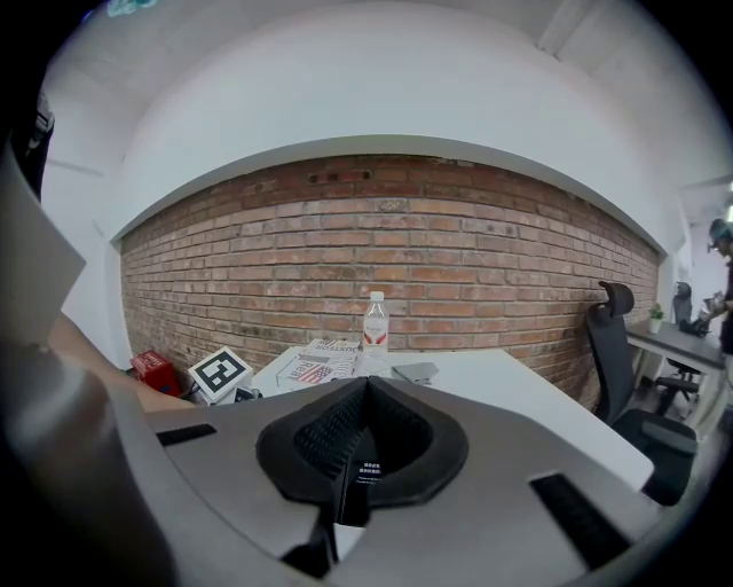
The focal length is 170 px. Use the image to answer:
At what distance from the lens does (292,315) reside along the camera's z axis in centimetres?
61.9

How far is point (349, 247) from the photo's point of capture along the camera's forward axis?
1.904 ft

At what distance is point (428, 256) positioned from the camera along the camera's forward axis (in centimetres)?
56.0

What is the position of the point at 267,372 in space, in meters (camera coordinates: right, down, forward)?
(-0.290, 0.231, 0.435)

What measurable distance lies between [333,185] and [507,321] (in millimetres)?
827

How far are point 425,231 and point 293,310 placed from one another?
54.9 cm

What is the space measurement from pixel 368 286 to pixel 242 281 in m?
0.52

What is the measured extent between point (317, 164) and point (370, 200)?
259mm

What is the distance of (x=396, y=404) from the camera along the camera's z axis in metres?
0.08

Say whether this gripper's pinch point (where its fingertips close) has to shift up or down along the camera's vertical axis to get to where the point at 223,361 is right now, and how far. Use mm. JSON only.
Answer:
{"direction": "down", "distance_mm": 39}

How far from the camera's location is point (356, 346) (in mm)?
556

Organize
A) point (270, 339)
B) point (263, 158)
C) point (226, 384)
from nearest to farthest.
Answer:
point (226, 384) → point (263, 158) → point (270, 339)

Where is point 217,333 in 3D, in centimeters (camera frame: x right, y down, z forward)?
(-72.1, 19.6, 66.5)

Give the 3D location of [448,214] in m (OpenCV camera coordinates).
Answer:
(0.280, -0.268, 0.542)

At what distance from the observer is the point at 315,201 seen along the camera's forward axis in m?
0.57

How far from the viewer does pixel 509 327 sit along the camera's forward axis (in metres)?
0.56

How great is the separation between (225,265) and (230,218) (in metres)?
0.21

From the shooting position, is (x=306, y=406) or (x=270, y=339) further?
(x=270, y=339)

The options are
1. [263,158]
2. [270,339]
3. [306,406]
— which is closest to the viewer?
[306,406]

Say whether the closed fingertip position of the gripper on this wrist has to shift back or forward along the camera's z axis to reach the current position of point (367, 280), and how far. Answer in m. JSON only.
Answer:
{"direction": "forward", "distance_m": 0.479}

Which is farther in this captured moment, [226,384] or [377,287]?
[377,287]

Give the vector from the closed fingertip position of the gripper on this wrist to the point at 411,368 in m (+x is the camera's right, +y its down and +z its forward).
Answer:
(0.129, 0.160, 0.345)

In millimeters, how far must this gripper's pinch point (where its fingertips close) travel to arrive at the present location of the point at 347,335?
515

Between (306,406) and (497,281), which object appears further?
(497,281)

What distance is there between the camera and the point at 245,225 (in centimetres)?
60.5

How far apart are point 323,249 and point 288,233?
0.16m

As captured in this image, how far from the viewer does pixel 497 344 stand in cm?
56.5
